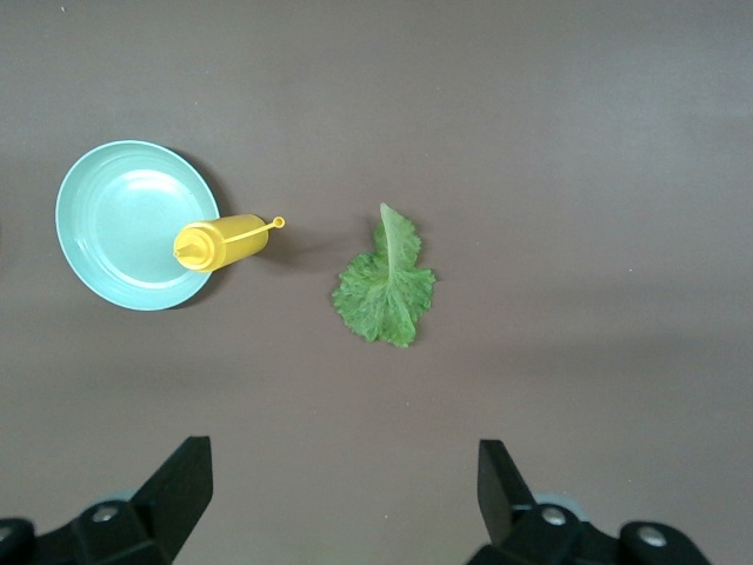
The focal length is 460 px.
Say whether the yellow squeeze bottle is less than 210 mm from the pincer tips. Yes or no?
no
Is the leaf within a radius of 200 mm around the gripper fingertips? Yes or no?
no
